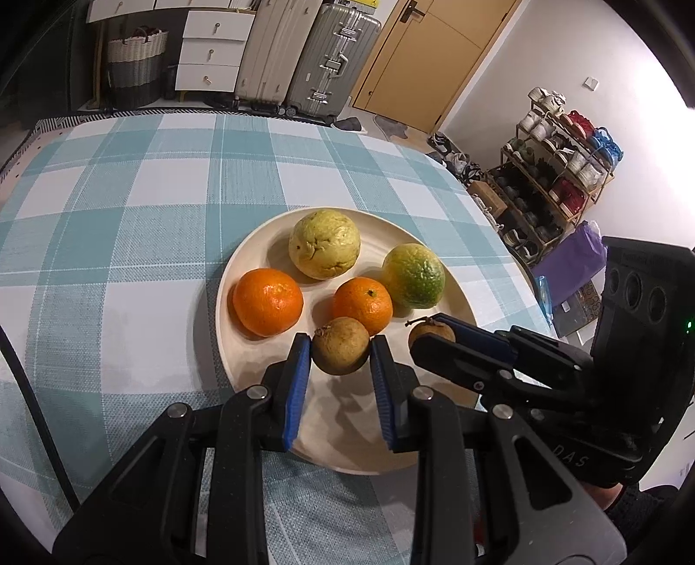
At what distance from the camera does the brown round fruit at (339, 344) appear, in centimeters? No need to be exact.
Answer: 11 centimeters
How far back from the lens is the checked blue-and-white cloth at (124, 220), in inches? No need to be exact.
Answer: 6 inches
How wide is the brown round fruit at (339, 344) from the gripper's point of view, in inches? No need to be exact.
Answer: 1 inch
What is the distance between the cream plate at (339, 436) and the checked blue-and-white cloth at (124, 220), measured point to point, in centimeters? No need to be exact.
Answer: 22 centimeters
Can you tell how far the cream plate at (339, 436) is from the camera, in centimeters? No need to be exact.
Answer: 14 centimeters
